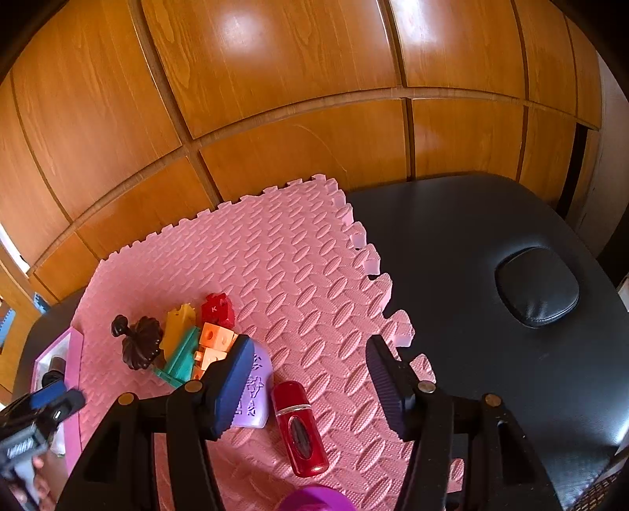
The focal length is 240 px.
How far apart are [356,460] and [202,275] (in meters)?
0.27

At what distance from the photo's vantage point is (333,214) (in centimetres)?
31.9

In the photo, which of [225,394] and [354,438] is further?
[354,438]

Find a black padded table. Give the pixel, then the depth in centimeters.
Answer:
(491, 315), 19.9 centimeters

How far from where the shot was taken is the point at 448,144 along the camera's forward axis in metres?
0.38

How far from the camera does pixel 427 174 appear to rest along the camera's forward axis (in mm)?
429

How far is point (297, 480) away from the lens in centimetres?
12.6

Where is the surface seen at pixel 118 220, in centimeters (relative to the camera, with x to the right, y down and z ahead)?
(-41.0, -11.8, 39.2)

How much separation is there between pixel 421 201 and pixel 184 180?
40.6cm

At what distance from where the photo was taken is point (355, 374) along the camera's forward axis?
0.17 meters

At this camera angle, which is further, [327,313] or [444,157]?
[444,157]

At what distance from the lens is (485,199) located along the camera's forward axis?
0.32m

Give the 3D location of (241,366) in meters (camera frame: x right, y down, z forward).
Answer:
(-0.029, 0.039, 0.095)

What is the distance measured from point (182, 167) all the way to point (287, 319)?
1.107 feet

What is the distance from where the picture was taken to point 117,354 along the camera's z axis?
0.771ft

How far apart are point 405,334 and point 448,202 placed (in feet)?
0.83

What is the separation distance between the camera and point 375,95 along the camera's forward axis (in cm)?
31.8

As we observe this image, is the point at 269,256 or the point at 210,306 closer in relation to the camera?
the point at 210,306
